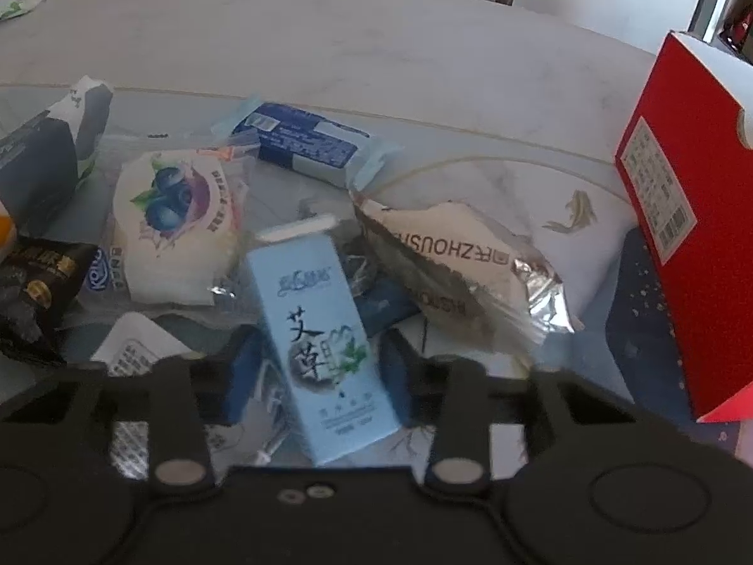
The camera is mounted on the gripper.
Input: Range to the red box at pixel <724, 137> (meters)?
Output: 0.173 m
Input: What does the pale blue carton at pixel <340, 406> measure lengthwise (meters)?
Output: 0.064 m
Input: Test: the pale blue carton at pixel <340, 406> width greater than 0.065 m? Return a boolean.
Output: false
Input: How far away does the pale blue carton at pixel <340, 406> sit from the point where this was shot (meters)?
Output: 0.125 m
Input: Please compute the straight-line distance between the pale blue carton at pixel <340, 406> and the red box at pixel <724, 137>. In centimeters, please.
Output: 22.8 cm
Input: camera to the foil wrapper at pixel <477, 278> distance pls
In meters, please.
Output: 0.158 m
